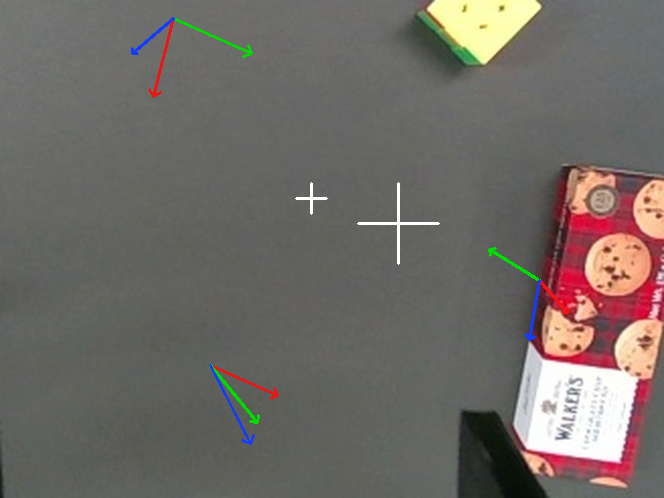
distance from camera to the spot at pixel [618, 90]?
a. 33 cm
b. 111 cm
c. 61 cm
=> c. 61 cm
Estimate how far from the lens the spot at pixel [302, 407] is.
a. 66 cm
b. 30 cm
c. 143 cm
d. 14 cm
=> a. 66 cm
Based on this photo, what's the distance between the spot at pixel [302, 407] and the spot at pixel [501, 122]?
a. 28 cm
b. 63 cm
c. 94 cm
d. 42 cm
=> a. 28 cm
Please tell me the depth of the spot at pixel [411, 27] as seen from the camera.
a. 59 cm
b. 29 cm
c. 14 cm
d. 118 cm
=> a. 59 cm
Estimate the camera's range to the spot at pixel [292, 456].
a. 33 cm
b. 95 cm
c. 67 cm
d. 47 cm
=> c. 67 cm
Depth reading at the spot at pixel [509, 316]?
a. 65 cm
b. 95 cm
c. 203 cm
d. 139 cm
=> a. 65 cm
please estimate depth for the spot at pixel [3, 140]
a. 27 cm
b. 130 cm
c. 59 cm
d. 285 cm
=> c. 59 cm
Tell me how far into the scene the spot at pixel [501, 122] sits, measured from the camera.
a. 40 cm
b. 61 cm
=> b. 61 cm
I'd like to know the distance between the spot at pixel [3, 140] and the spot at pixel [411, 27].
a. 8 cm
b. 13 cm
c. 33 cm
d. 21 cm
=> c. 33 cm
